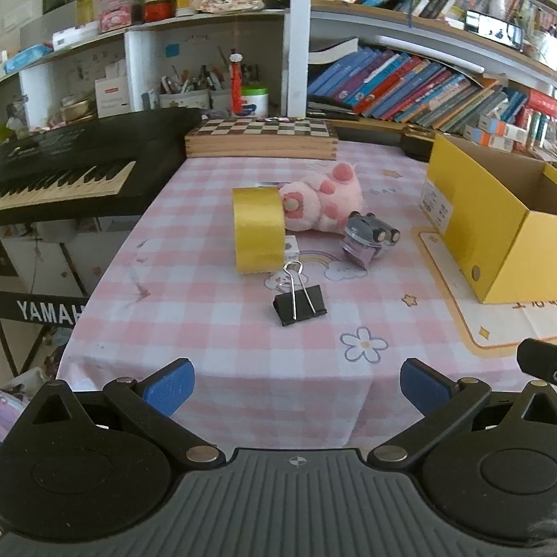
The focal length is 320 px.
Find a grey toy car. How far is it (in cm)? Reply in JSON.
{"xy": [367, 239], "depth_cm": 30.6}
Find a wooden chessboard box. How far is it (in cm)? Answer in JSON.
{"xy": [261, 137], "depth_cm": 54.0}
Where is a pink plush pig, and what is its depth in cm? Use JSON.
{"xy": [322, 201], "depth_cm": 34.2}
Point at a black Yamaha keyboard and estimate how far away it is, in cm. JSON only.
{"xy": [46, 171], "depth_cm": 50.3}
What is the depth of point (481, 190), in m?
0.29
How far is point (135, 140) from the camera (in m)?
0.54
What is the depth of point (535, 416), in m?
0.07
